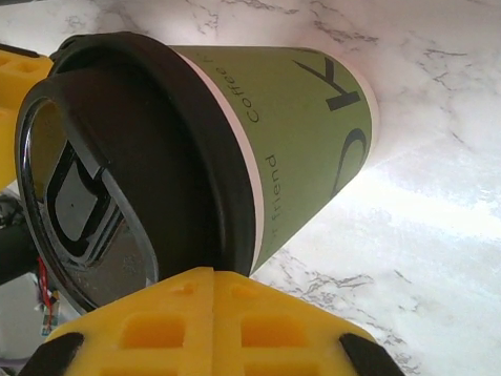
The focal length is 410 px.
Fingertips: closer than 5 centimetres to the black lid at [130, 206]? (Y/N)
Y
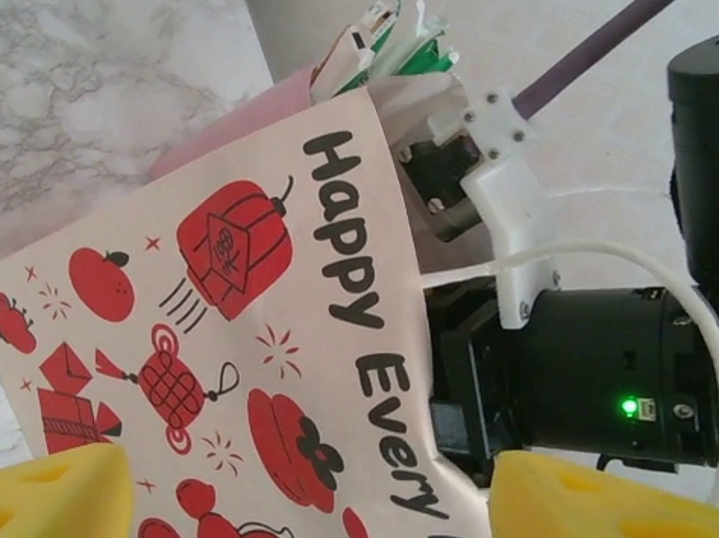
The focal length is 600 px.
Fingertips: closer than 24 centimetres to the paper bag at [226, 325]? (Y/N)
Y
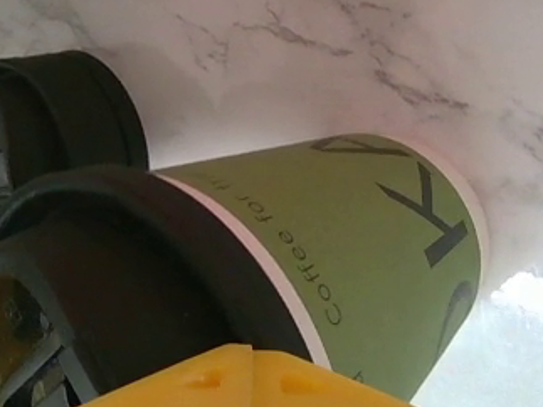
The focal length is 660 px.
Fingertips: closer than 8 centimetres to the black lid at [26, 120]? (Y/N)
N
